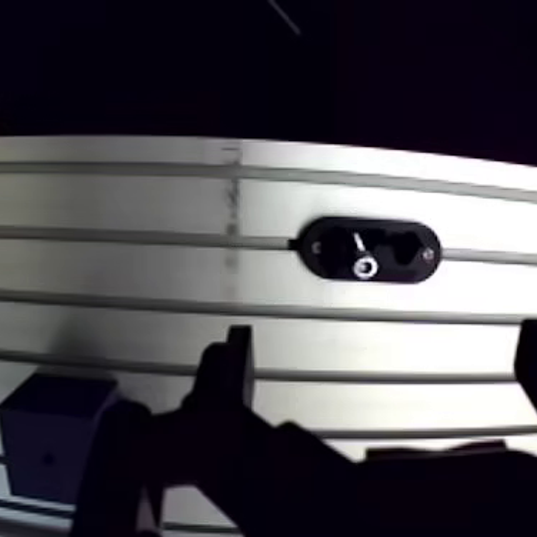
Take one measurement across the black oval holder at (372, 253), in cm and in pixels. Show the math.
Actual size: about 11.1 cm
Edges: (290, 245), (441, 253)
Size in the image = sqrt((441 - 290)^2 + (253 - 245)^2) = 151 px
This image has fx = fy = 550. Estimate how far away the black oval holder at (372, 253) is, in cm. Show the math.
Depth = focal length * actual size / size in the image = 550 * 11.1 / 151 = 40.4 cm
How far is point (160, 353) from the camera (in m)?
0.405
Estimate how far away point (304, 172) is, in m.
0.393
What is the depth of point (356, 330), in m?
0.411
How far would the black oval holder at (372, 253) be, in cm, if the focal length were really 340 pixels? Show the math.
Depth = focal length * actual size / size in the image = 340 * 11.1 / 151 = 25.0 cm
